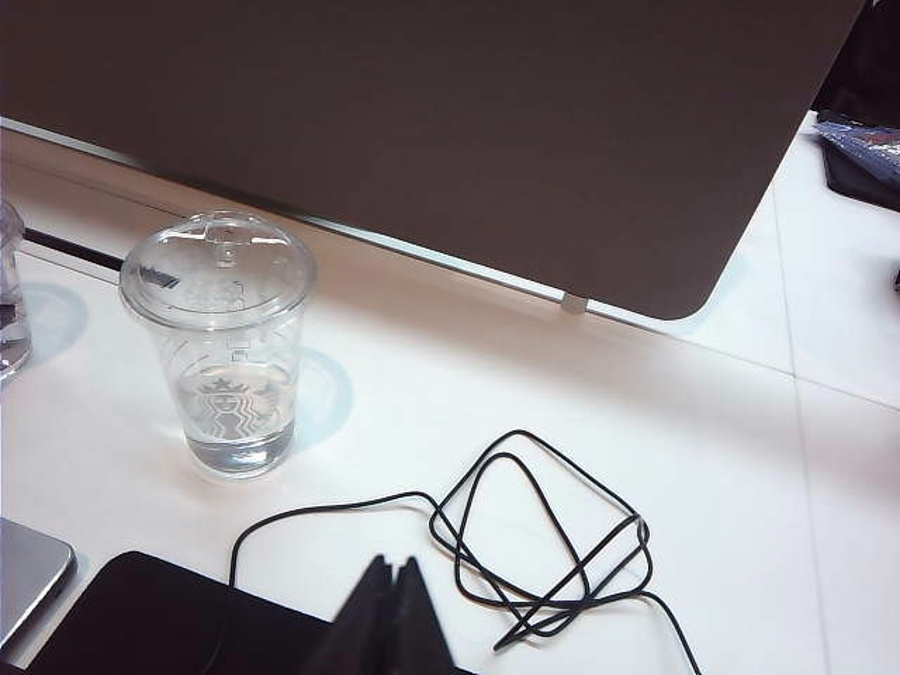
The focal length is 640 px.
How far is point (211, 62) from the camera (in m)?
0.526
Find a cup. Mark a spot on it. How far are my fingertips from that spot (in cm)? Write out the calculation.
Where the fingertips would meet: at (398, 584), depth ≈ 9.6 cm
Cup: at (220, 284), depth ≈ 32.7 cm
Forward = object depth − fingertip depth = 32.7 − 9.6 = 23.1 cm
Right of the fingertips ≈ -11.3 cm
Down from the fingertips ≈ -6.3 cm
Distance = √(forward² + right² + down²) = √(23.1² + (-11.3)² + (-6.3)²) = 26.5 cm
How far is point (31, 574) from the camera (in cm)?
32.8
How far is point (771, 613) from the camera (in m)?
0.394
